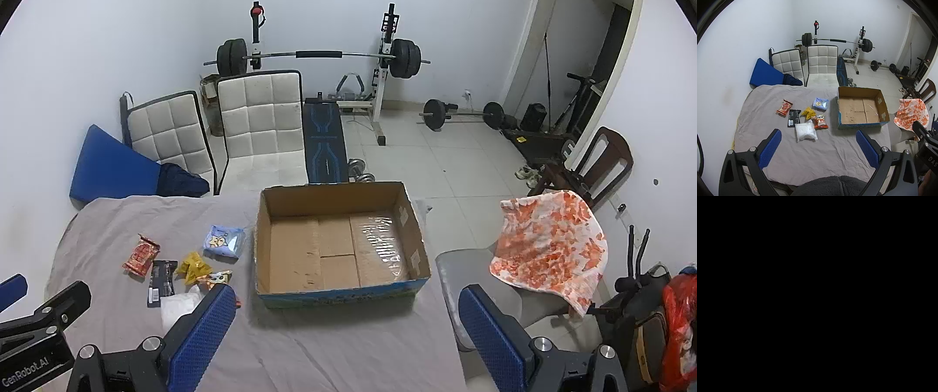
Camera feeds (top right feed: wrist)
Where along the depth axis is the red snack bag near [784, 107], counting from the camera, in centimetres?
60.6 cm.
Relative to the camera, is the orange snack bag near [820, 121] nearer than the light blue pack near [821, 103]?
Yes.
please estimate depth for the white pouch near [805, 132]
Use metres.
0.487 m.
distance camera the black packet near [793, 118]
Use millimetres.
580 mm.
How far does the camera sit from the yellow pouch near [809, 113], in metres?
0.567 m.
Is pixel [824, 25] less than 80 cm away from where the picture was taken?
No.
